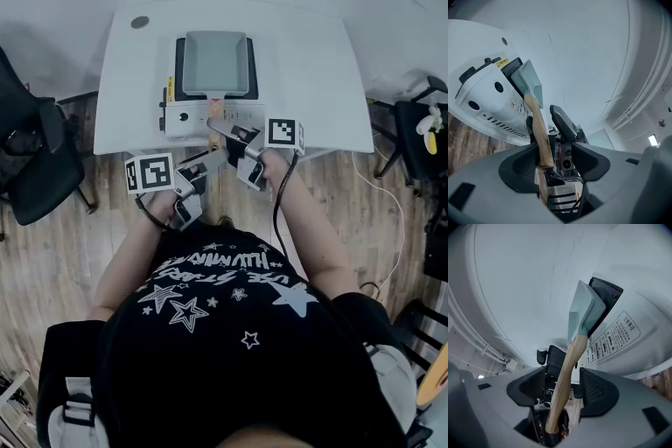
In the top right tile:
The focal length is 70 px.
the handle @ (x=537, y=131) depth - 0.088 metres
the spot at (x=566, y=139) z-depth - 0.142 metres
the spot at (x=551, y=75) vs the spot at (x=605, y=135) farther - the spot at (x=605, y=135)
viewer distance to the spot at (x=592, y=134) - 2.313 metres
